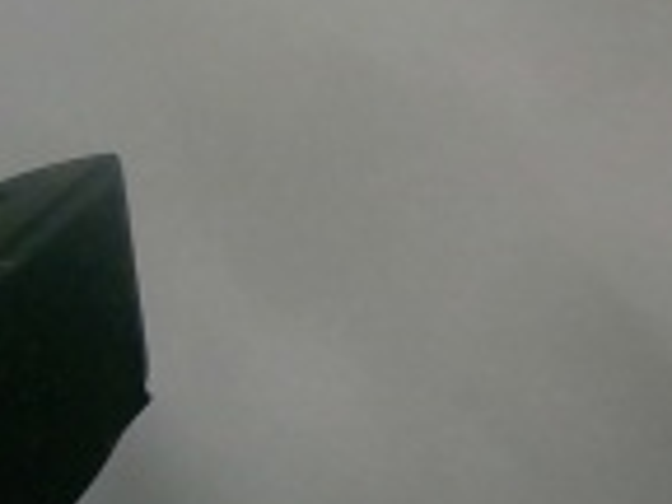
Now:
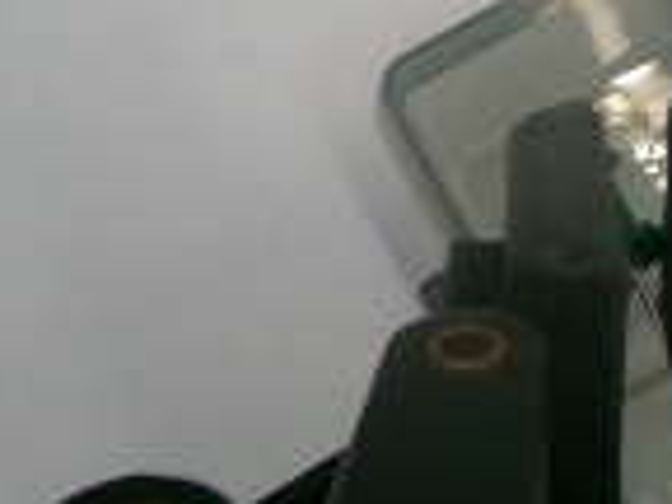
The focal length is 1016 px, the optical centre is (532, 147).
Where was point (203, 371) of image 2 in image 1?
out of view
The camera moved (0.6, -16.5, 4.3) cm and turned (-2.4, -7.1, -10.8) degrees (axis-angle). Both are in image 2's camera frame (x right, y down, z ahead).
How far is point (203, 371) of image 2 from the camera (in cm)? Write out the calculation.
Same point in image 1: out of view, so can't triangulate
Depth by eye ≈ 16.8 cm
